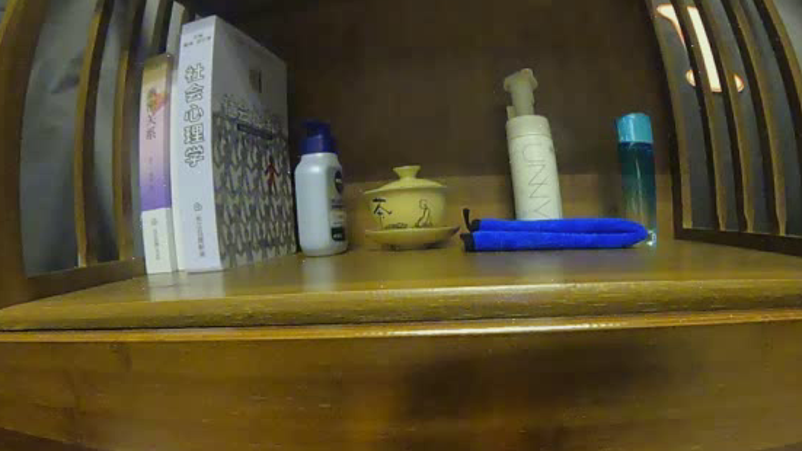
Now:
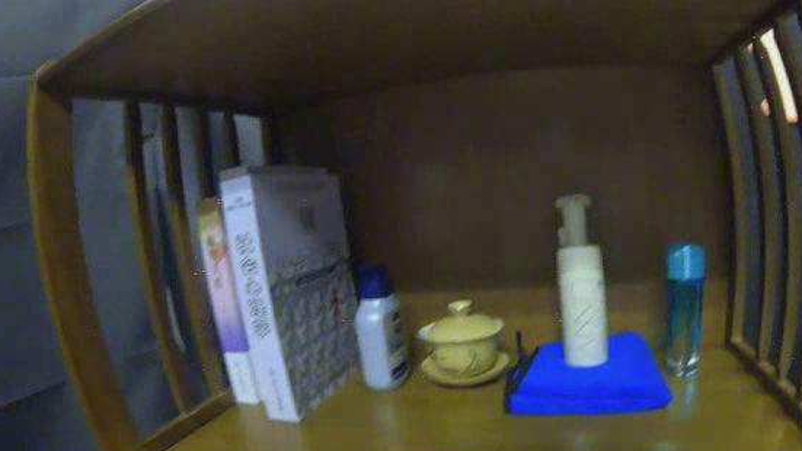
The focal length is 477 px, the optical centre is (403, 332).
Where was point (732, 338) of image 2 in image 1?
[684, 225]
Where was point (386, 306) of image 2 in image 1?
[328, 161]
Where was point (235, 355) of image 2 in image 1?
[153, 213]
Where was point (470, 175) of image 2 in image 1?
[416, 71]
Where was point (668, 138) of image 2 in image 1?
[606, 50]
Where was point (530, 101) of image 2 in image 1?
[478, 13]
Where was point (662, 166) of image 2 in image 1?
[601, 72]
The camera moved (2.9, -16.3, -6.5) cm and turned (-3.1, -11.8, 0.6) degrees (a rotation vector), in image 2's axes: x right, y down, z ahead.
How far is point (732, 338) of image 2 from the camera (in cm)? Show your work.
In image 1: (684, 225)
Lens distortion: too large to triangulate
Depth by eye ~ 43.0 cm
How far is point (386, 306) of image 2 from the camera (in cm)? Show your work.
In image 1: (328, 161)
Lens distortion: too large to triangulate
Depth by eye ~ 44.7 cm
